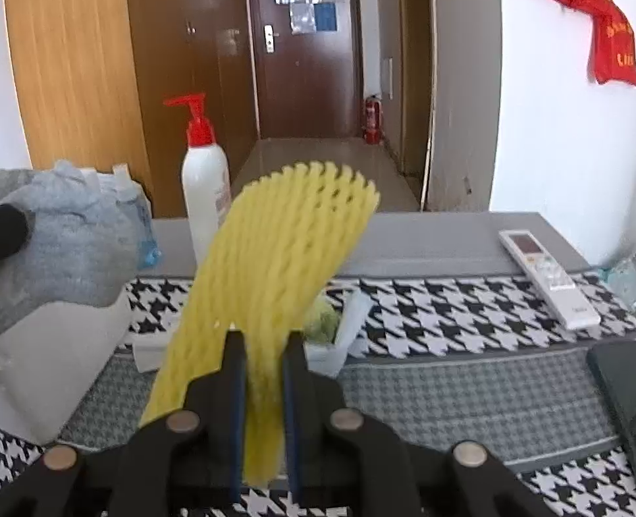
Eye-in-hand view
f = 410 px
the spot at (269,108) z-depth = 12.1ft
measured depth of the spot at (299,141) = 12.2ft
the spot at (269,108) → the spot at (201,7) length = 5.9ft
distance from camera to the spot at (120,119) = 4.3ft
